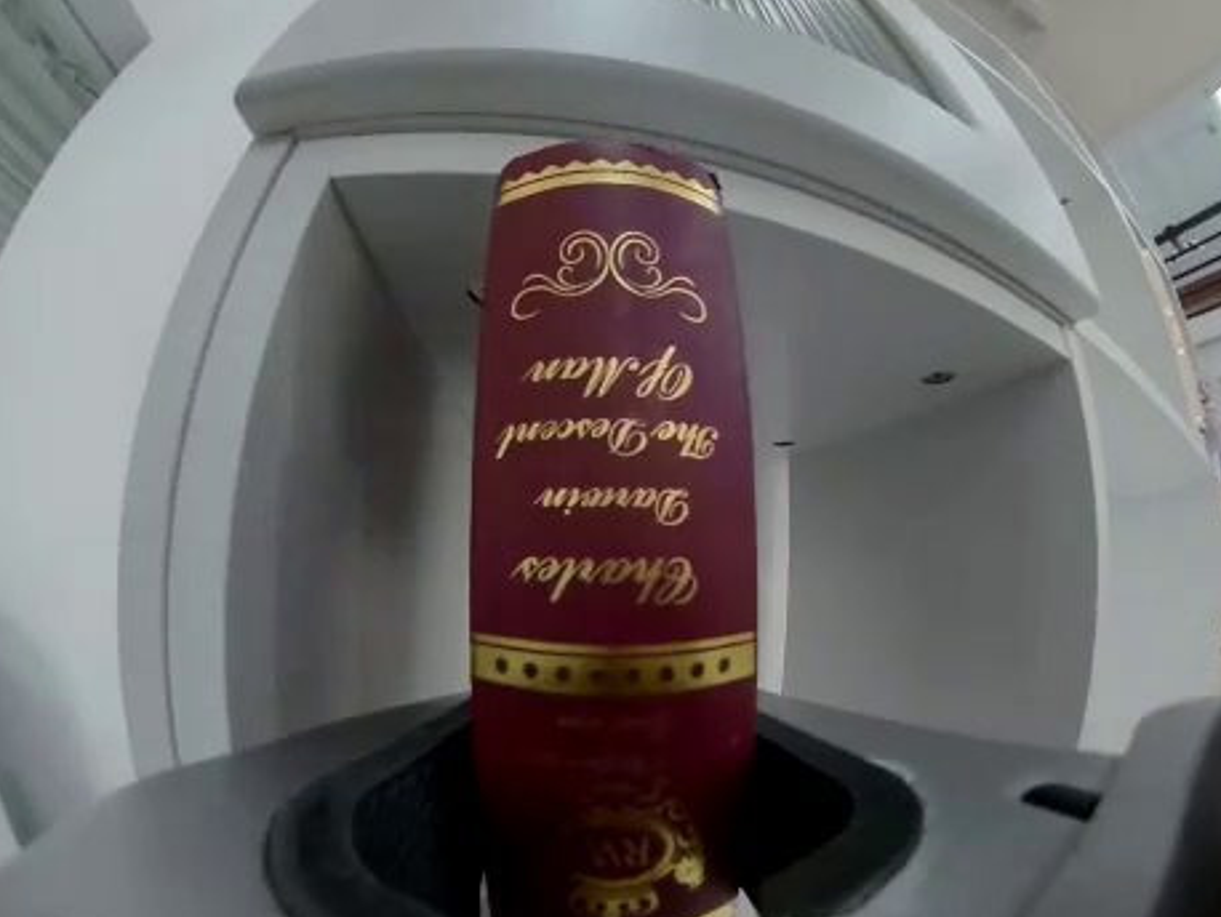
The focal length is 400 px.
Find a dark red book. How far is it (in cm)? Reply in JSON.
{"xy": [614, 425], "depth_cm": 6.4}
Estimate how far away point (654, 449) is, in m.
0.064
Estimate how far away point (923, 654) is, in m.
0.164
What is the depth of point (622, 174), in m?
0.065
